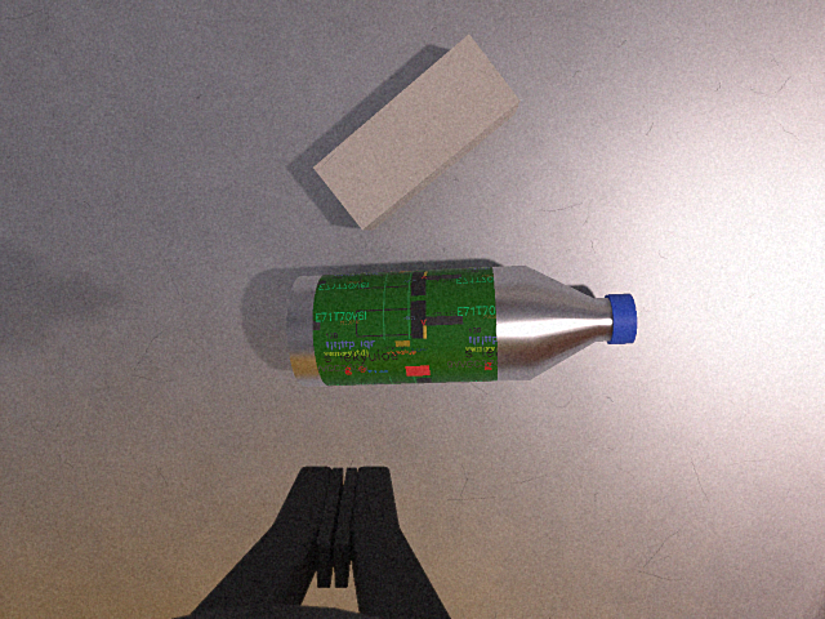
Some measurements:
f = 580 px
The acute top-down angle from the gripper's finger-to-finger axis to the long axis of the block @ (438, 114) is 39°.
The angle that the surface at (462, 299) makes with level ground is 33°.
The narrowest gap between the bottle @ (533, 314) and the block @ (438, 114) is 1.0in.
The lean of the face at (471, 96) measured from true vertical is 90°.
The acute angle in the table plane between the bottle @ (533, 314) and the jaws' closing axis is 4°.
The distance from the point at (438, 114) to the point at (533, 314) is 5.1in.
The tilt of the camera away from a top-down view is 9°.
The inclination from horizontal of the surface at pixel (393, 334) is 2°.
